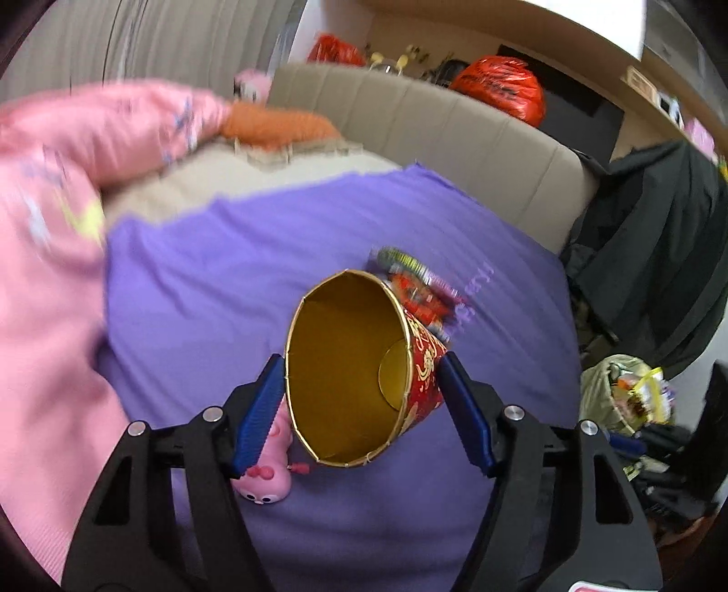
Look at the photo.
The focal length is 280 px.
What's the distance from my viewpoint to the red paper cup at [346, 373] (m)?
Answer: 0.135 metres
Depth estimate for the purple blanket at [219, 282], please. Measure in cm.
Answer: 26.1 centimetres
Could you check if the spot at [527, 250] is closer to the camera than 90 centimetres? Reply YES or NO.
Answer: YES
